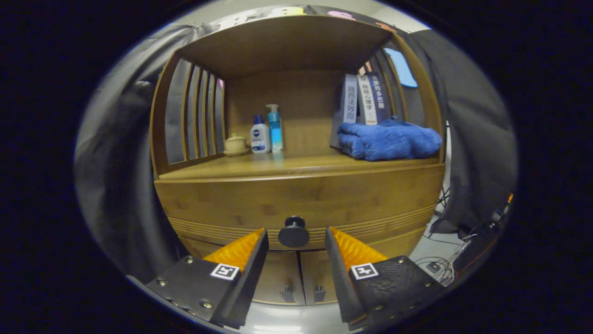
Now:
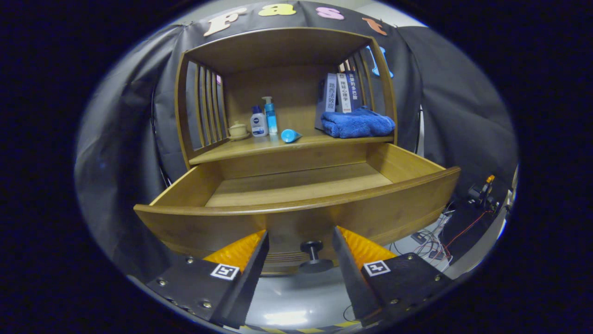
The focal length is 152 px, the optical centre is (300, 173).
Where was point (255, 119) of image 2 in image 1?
[256, 132]
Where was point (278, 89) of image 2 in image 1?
[287, 97]
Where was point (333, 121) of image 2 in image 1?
[355, 133]
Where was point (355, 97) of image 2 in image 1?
[381, 105]
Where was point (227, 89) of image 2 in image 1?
[229, 95]
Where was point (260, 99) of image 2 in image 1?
[264, 108]
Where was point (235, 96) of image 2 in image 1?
[238, 104]
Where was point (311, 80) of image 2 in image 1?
[326, 87]
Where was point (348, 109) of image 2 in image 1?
[373, 120]
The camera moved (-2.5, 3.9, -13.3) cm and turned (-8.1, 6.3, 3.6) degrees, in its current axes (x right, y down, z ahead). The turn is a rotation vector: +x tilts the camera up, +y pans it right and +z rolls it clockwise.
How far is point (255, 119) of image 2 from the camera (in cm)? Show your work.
In image 1: (256, 132)
Lens distortion: too large to triangulate
Depth ≈ 54.0 cm
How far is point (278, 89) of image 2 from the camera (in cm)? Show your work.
In image 1: (287, 97)
Lens distortion: too large to triangulate
Depth ≈ 56.9 cm
